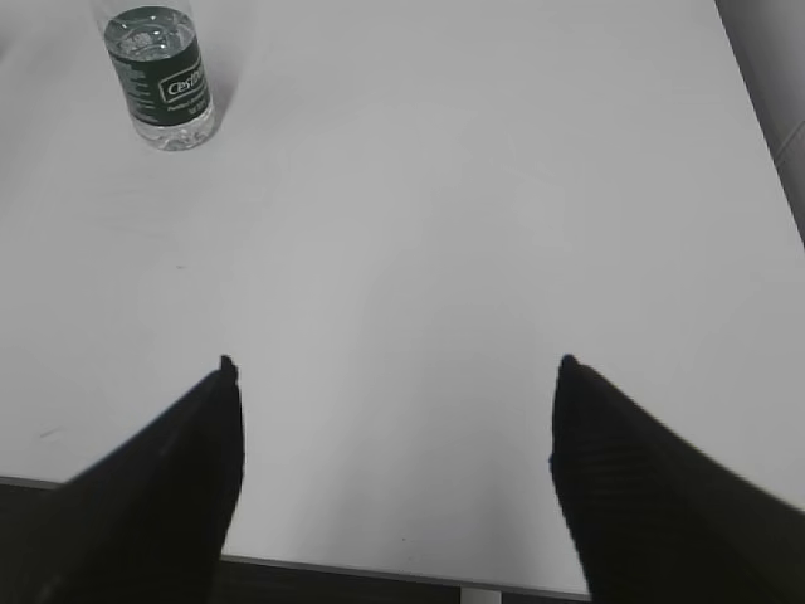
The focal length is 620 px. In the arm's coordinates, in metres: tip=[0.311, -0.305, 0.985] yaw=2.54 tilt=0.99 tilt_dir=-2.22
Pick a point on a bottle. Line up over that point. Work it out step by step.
Bottle: pixel (152, 43)
Where the gripper would land: (359, 568)
Error right in the picture ≈ -0.138 m
Error up in the picture ≈ 0.292 m
Picture right, in the arm's axes = (cos(yaw), sin(yaw)) = (cos(2.54), sin(2.54)) = (-0.824, 0.566)
Picture up, in the arm's axes = (-sin(yaw), cos(yaw)) = (-0.566, -0.824)
Move = error right × picture right + error up × picture up = -0.138 × (-0.824, 0.566) + 0.292 × (-0.566, -0.824) = (-0.052, -0.319) m
Target = tip + move = (0.311, -0.305) + (-0.052, -0.319) = (0.259, -0.624) m
Length of the move = √((-0.052)² + (-0.319)²) = 0.323 m
Lined up before moving (within 0.02 m)? 0.323 ≥ 0.02, so no
